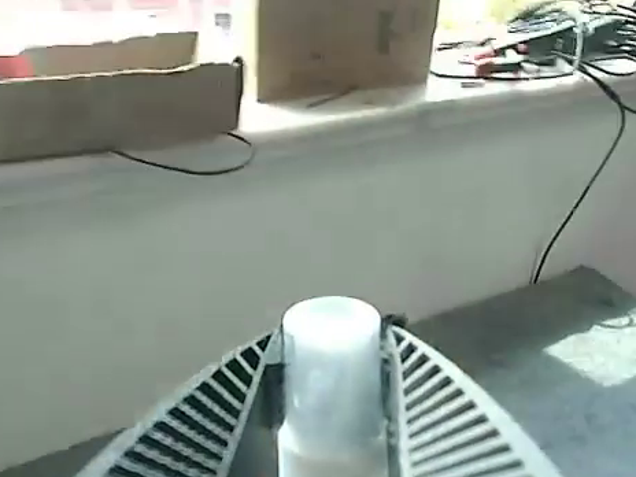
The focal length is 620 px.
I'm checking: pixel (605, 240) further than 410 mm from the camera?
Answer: yep
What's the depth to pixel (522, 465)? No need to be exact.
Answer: approx. 90 mm
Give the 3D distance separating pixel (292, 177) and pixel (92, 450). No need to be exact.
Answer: approx. 290 mm
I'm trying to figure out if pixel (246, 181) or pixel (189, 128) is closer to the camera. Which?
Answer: pixel (189, 128)
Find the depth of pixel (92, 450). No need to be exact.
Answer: approx. 523 mm
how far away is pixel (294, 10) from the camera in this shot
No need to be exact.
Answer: approx. 520 mm
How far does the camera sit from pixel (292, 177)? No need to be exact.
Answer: approx. 544 mm
